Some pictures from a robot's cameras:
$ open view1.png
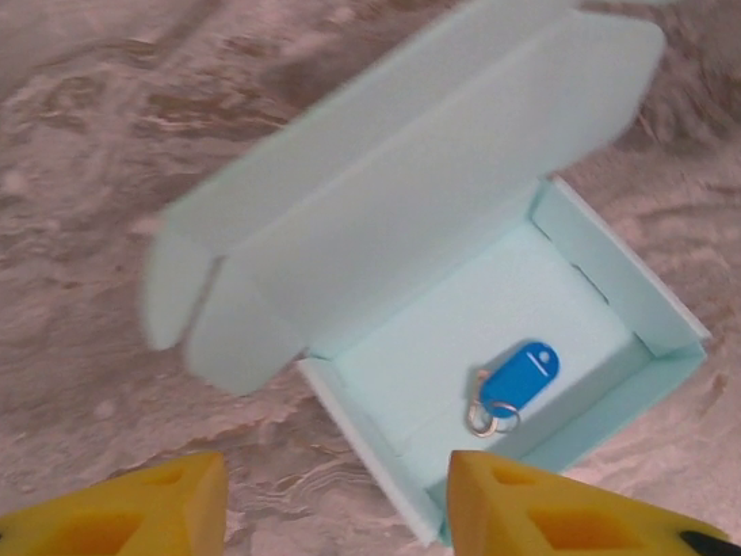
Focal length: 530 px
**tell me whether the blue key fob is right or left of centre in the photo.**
right

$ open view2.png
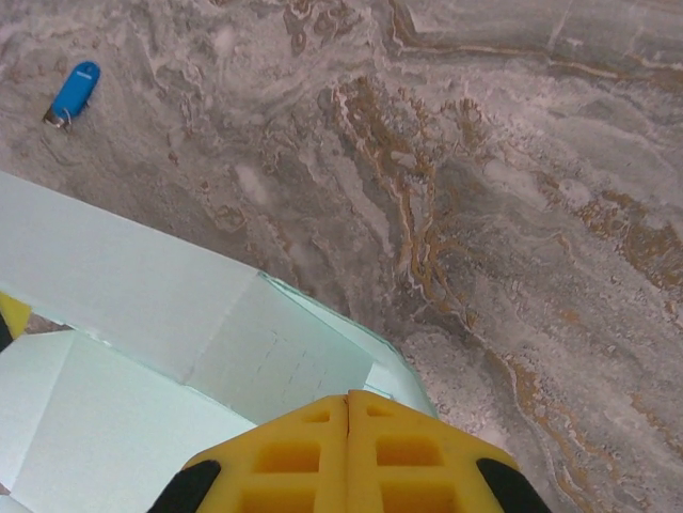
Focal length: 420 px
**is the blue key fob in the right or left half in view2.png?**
left

